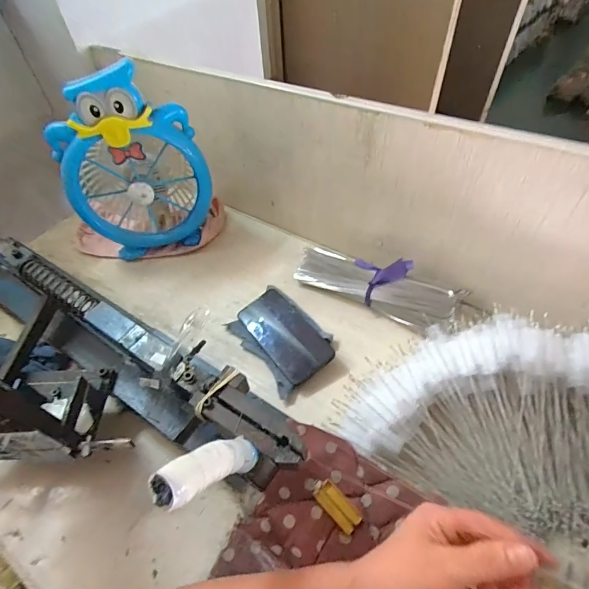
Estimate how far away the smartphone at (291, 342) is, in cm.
56.8
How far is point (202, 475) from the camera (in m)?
0.25
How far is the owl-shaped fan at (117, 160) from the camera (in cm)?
64.1
